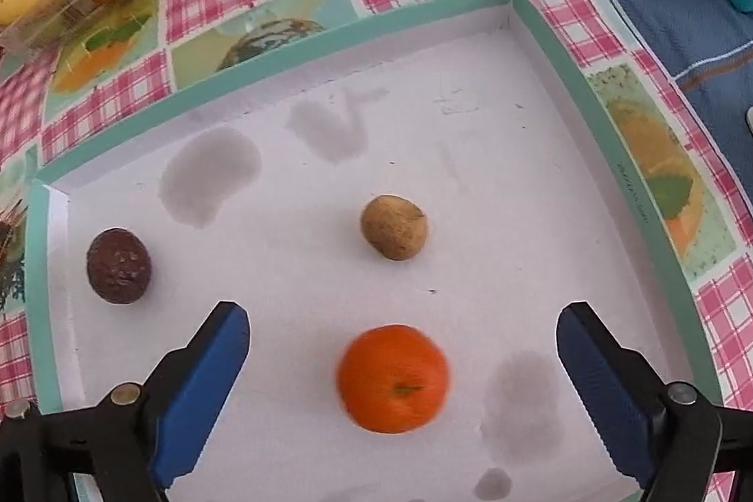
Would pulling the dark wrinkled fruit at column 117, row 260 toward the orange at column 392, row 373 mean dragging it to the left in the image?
no
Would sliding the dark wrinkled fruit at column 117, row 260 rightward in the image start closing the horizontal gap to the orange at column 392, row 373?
yes
